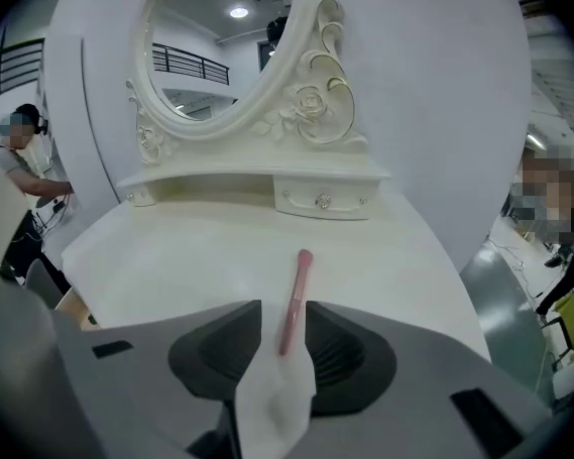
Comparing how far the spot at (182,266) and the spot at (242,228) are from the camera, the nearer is the spot at (182,266).
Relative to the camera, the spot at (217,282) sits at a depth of 16.6 centimeters.
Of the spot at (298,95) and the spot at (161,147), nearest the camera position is the spot at (298,95).
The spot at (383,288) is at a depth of 14.9 centimeters.
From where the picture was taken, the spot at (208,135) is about 31.0 centimeters away.
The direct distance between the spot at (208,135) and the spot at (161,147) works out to 20.7 centimeters.
